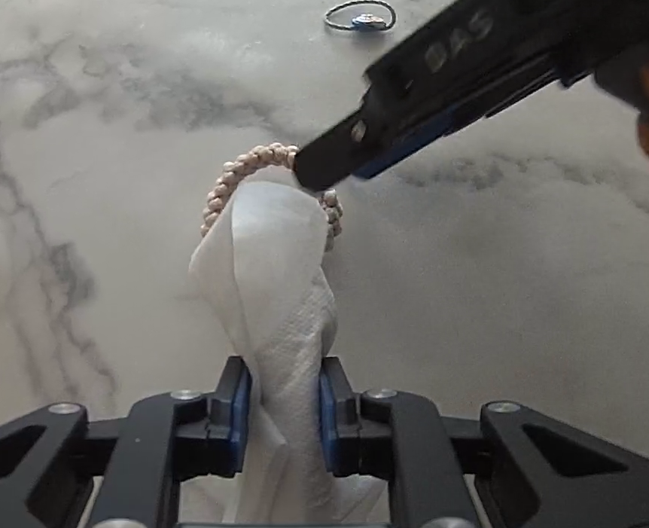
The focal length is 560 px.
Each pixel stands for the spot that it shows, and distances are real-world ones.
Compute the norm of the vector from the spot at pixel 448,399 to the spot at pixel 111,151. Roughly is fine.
0.20 meters.
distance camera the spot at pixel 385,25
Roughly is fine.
0.30 meters.
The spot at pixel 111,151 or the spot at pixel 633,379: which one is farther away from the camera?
The spot at pixel 111,151.
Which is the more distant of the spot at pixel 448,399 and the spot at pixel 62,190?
The spot at pixel 62,190.
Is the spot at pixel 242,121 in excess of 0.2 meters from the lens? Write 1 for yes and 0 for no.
1
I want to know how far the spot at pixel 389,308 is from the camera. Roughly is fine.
0.23 meters.
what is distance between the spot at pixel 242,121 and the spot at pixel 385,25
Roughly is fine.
0.10 meters.
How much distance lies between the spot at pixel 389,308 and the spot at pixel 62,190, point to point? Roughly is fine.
0.17 meters.
